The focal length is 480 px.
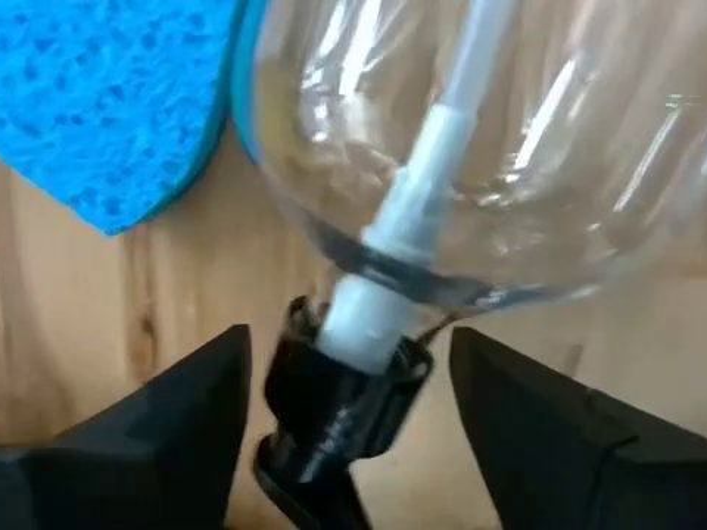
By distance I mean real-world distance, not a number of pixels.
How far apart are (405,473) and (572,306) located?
0.071m

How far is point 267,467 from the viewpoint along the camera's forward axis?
0.084m

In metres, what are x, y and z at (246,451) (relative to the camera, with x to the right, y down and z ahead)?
(-0.035, 0.060, 0.152)

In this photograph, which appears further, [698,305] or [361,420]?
[698,305]

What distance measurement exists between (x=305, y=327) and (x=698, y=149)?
0.103 metres

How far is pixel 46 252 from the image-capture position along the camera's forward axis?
0.135m

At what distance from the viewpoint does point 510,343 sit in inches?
5.32

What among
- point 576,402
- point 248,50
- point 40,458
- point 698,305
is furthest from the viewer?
point 698,305

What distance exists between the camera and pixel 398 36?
10.6cm

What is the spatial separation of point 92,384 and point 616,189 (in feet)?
0.526

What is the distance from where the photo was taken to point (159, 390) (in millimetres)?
69

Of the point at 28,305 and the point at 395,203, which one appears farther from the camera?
the point at 28,305

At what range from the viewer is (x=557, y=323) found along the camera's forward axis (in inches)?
5.22

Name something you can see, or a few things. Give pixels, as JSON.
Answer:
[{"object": "fallen clear bottle", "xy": [489, 134]}]

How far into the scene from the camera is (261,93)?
0.308 feet

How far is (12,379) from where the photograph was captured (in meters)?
0.148

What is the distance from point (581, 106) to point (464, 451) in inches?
3.94

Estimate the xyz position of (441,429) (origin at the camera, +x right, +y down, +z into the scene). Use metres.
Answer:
(0.026, 0.049, 0.144)
